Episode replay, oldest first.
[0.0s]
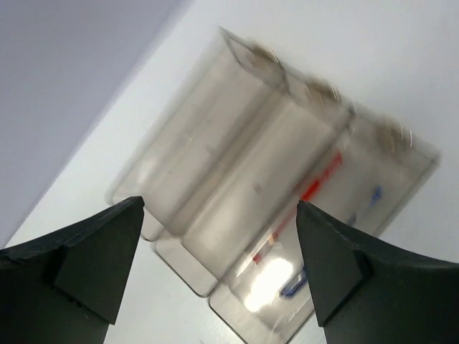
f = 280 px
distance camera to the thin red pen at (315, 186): 32 centimetres
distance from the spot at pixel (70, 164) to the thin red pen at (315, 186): 35 centimetres
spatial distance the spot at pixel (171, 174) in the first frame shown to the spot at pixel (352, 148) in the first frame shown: 22 centimetres
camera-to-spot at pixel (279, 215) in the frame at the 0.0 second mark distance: 32 centimetres
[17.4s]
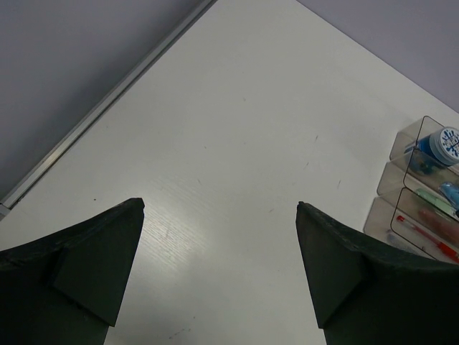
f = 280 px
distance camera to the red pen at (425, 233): 48 centimetres
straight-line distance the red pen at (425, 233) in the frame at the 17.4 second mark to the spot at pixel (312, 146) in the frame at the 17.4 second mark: 24 centimetres
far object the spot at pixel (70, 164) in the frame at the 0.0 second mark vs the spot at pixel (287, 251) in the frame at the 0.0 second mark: the spot at pixel (70, 164) in the frame at the 0.0 second mark
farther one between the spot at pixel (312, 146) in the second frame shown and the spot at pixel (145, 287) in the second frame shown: the spot at pixel (312, 146) in the second frame shown
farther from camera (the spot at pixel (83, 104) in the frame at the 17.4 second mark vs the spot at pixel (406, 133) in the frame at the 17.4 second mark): the spot at pixel (406, 133) in the frame at the 17.4 second mark
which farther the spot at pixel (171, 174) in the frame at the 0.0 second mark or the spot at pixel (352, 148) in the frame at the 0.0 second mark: the spot at pixel (171, 174) in the frame at the 0.0 second mark
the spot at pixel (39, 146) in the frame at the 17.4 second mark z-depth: 39 centimetres
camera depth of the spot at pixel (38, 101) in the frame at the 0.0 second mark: 32 centimetres
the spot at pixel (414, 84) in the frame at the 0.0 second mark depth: 31 centimetres
